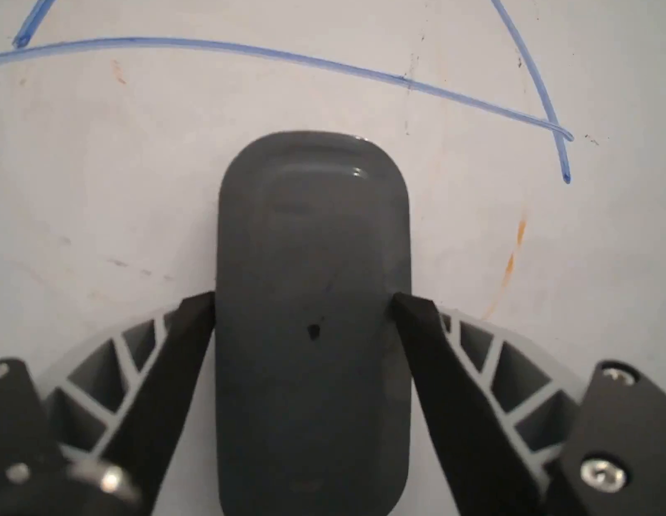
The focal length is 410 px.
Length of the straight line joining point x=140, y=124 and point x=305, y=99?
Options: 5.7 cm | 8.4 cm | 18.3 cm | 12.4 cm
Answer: 5.7 cm
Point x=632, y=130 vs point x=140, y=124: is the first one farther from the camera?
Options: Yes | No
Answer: Yes
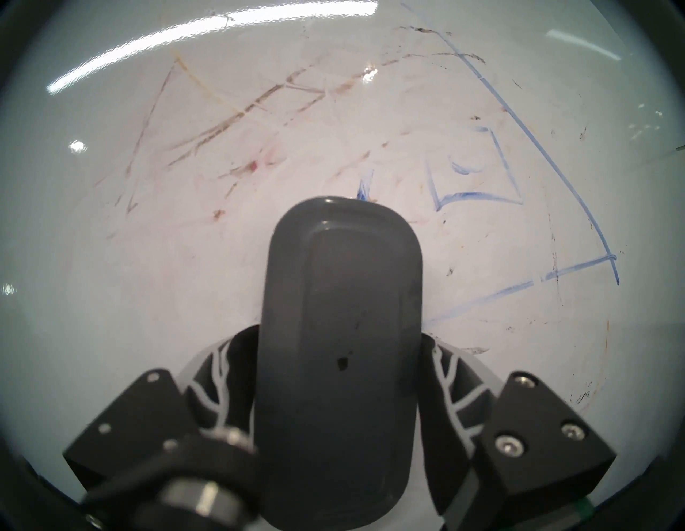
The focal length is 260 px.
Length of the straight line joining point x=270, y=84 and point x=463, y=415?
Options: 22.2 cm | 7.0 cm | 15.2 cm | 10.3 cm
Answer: 15.2 cm
